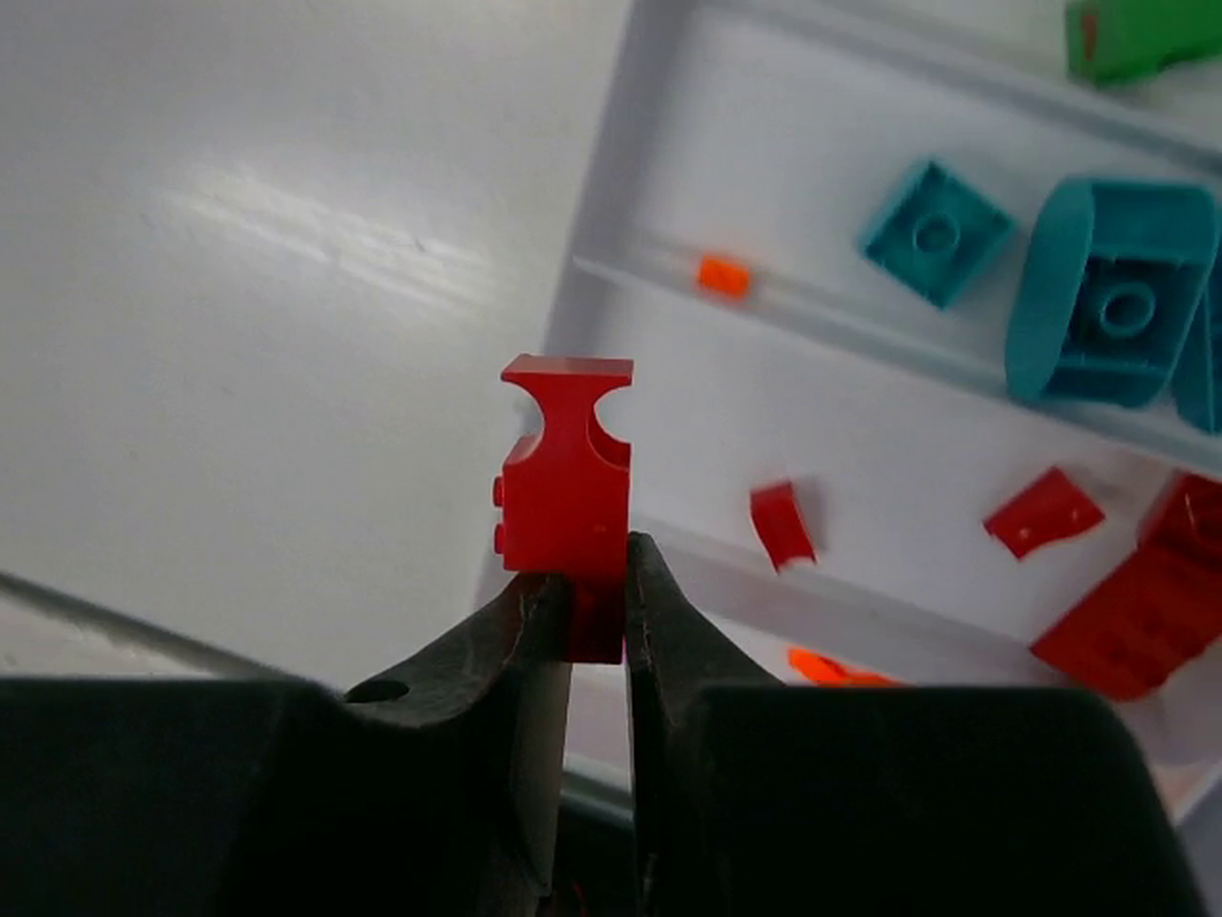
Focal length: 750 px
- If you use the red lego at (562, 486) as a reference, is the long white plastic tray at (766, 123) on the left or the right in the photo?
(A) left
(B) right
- (B) right
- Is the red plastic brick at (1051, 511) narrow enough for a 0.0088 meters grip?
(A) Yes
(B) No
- (B) No
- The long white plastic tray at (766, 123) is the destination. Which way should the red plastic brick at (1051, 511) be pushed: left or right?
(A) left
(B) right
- (A) left
